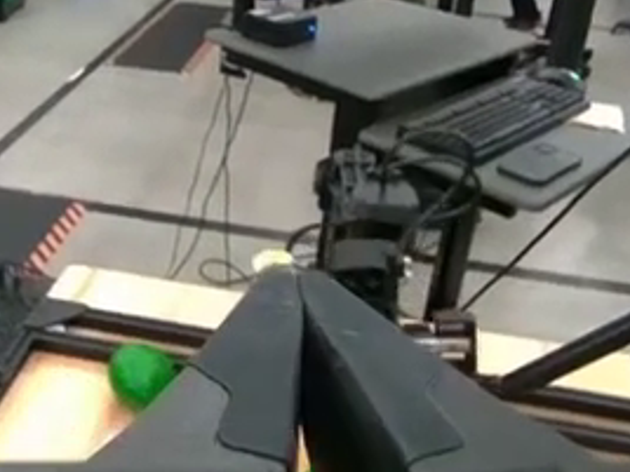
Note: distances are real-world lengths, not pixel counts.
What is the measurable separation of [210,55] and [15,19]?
130.7 centimetres

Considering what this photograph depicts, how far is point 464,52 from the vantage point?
5.251 ft

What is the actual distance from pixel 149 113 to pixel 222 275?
1318mm

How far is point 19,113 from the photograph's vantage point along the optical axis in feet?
11.105

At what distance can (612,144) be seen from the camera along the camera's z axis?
4.685 feet

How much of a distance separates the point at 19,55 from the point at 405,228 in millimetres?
3867

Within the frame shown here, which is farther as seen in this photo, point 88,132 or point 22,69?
point 22,69

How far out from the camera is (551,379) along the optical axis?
833 mm

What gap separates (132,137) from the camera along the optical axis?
330.0cm

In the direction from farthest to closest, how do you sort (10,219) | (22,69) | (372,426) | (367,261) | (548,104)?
(22,69) → (10,219) → (548,104) → (367,261) → (372,426)

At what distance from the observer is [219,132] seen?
3.445 meters

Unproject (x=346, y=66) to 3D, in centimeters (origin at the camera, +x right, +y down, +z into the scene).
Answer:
(5.7, -32.5, 146.1)

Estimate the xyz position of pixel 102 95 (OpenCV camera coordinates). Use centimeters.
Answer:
(-106.4, -70.3, 366.8)

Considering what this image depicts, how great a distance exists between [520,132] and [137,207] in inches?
69.28

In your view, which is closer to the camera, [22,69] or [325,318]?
[325,318]

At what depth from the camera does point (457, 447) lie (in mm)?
63

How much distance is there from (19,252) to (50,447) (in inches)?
73.04

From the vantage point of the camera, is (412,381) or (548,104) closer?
(412,381)

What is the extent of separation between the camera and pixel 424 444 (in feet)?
0.208

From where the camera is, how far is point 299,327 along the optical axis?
0.293ft

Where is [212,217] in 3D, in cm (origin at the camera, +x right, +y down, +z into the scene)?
(-38.9, -7.2, 283.2)

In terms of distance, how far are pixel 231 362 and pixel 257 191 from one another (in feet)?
9.799

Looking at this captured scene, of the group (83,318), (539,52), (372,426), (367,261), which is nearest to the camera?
(372,426)
